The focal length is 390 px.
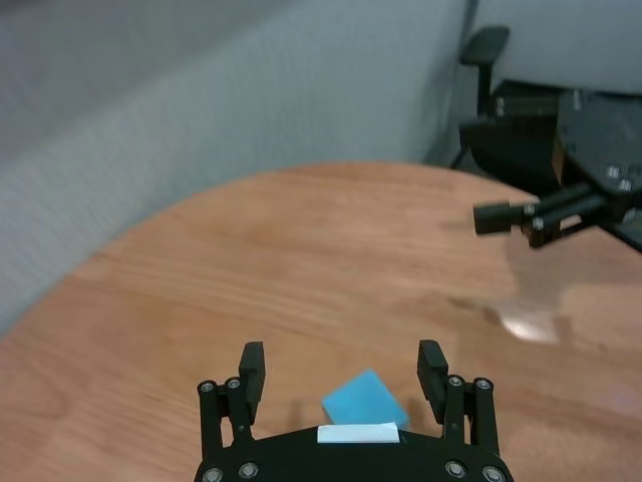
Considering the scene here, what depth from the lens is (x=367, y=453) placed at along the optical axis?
10.2 cm

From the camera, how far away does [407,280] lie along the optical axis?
0.336 m

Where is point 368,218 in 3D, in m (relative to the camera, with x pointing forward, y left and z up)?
(0.392, -0.052, 0.026)

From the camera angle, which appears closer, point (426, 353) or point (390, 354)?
point (426, 353)

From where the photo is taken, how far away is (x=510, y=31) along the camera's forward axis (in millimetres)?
1068

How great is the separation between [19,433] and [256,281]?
20.7 cm

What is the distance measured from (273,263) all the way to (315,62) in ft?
1.291

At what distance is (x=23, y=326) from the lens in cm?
35.5

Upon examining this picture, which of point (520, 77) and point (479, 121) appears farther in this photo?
point (520, 77)

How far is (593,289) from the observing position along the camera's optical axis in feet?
1.008

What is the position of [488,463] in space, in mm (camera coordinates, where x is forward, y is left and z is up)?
(96, -42, -54)

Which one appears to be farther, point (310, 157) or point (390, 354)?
point (310, 157)

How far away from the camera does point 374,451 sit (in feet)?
0.337

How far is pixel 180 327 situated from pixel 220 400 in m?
0.206

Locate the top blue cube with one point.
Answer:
[366,401]

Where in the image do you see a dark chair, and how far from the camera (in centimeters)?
[502,90], 113.6 centimeters

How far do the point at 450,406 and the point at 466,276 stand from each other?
0.217 metres

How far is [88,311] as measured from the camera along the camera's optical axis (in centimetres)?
35.7

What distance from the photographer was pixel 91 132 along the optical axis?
0.368 metres
